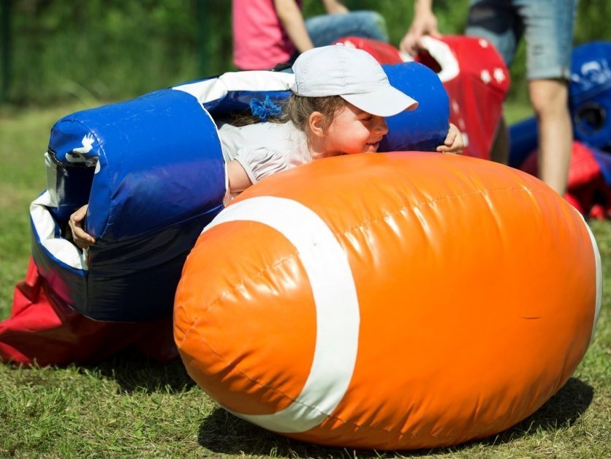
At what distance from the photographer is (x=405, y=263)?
4.64 m

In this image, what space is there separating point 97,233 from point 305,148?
94 centimetres

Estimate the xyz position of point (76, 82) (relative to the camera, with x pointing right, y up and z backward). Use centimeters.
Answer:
(-302, 194, -2240)

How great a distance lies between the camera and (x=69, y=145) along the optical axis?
5260mm

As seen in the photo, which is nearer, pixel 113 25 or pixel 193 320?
pixel 193 320

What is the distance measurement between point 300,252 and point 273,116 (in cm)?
164

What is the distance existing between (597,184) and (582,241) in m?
5.76

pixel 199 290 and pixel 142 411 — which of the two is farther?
pixel 142 411

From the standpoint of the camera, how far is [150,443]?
5.36 m

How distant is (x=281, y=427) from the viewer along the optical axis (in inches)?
188

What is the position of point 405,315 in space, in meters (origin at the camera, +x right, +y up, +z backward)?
(0.27, -0.23, -4.61)

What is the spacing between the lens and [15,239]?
407 inches

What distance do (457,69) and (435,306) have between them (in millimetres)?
3939

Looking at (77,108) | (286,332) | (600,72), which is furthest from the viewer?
(77,108)

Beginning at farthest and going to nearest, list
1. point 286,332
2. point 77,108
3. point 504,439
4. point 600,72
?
point 77,108 → point 600,72 → point 504,439 → point 286,332

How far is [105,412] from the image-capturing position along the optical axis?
19.2 ft

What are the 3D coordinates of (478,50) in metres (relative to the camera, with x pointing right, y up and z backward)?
(0.91, 0.94, -8.88)

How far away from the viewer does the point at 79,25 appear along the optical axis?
889 inches

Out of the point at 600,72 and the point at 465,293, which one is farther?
the point at 600,72

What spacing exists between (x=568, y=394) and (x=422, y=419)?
1473 mm

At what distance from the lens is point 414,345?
464 cm

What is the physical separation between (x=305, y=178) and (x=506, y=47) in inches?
213

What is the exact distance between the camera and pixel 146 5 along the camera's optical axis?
22.3m
